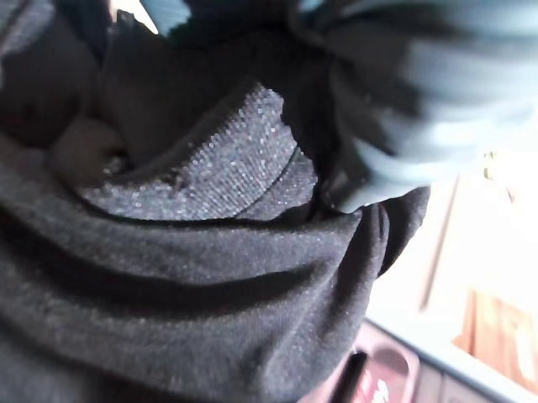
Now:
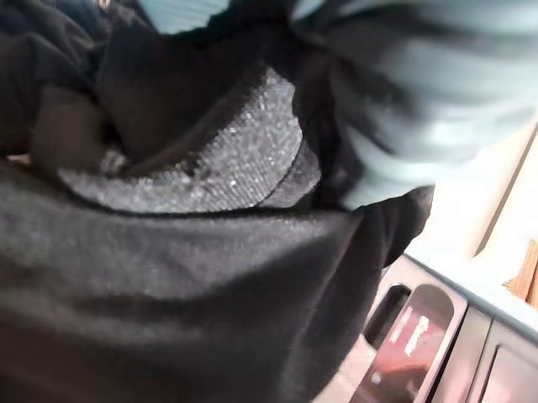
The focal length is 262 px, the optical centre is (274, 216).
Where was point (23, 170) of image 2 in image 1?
on the gripper
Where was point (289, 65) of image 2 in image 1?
moved
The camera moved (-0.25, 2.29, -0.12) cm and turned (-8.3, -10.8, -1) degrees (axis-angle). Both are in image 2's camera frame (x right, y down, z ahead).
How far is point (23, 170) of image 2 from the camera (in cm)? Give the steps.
In image 1: it moves with the camera, so can't triangulate
Depth by eye ≈ 8.4 cm
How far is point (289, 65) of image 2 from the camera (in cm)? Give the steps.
In image 1: it moved, so can't triangulate
Depth by eye ≈ 8.0 cm
